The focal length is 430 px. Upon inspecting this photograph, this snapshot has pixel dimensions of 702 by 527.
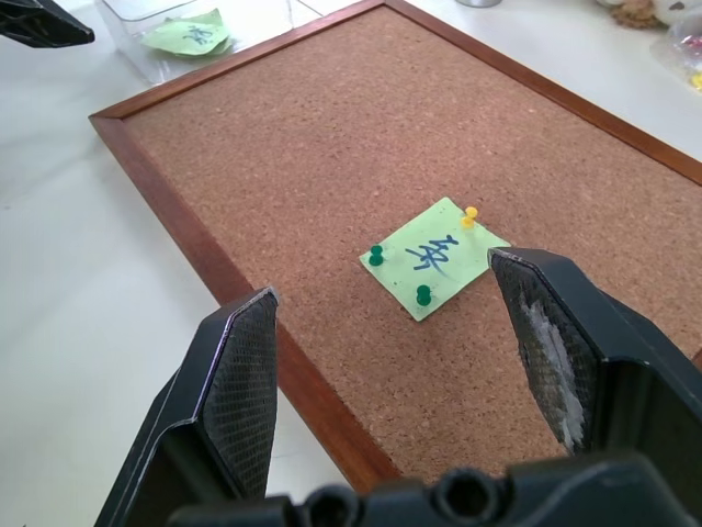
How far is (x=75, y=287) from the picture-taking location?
0.788 ft

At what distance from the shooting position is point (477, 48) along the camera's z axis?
1.206 ft

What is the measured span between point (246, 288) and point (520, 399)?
148mm

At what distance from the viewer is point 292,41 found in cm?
36.9

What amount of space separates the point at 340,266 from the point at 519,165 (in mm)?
147

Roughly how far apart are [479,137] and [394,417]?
0.674ft

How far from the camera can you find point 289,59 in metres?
0.355

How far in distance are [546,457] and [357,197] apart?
17.2 cm

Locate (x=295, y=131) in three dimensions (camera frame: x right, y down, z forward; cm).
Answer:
(-3.5, -9.3, 30.4)

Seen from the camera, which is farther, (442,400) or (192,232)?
(192,232)

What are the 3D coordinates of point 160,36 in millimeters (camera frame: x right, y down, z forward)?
(-156, -191, 361)

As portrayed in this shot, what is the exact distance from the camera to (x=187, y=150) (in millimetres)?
291

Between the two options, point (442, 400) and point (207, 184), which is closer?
point (442, 400)

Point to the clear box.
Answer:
(188, 29)

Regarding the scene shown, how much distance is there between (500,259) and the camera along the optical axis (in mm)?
96

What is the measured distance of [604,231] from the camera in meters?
0.264

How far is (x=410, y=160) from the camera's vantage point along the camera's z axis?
11.41 inches

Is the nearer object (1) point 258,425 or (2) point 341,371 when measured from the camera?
(1) point 258,425
